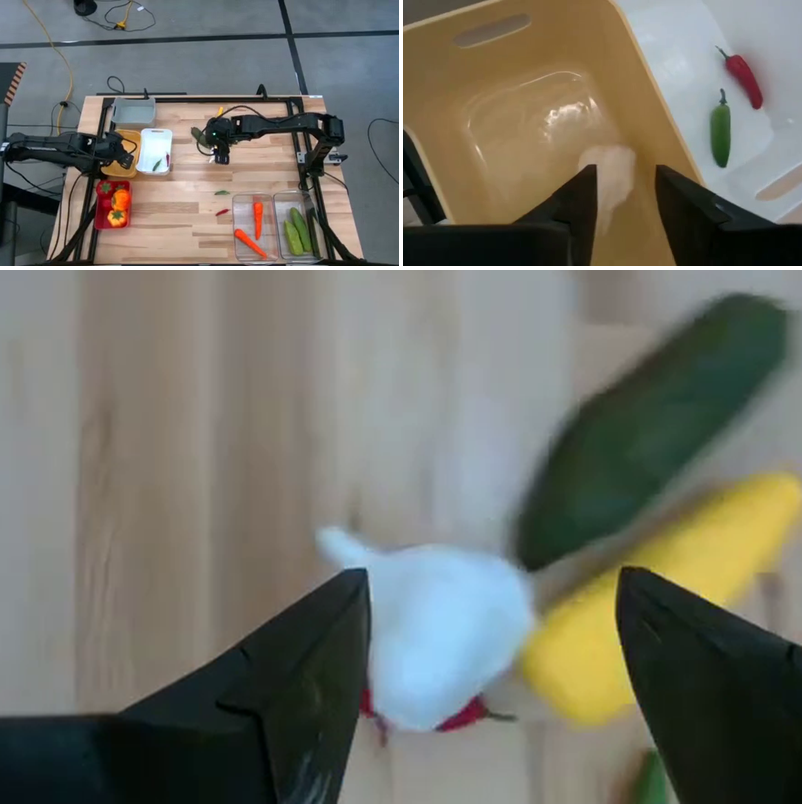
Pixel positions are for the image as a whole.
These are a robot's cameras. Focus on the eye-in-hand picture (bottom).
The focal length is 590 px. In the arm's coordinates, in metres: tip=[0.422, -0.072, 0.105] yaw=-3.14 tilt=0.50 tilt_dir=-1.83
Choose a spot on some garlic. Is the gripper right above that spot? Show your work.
Garlic: pixel (442, 628)
Where the gripper would land: (449, 588)
Offset right in the image ≈ -0.002 m
Offset up in the image ≈ -0.011 m
Image right, in the arm's axes = (cos(yaw), sin(yaw)) = (cos(-3.14), sin(-3.14)) = (-1.000, -0.002)
Image up, in the arm's axes = (-sin(yaw), cos(yaw)) = (0.002, -1.000)
Move = offset right × image right + offset up × image up = -0.002 × (-1.000, -0.002) + (-0.011) × (0.002, -1.000) = (0.002, 0.011) m
Goal = tip + move = (0.422, -0.072) + (0.002, 0.011) = (0.424, -0.061) m
Length of the move = √(0.002² + 0.011²) = 0.011 m
Lined up (within 0.02 m)? 0.011 < 0.02, so yes
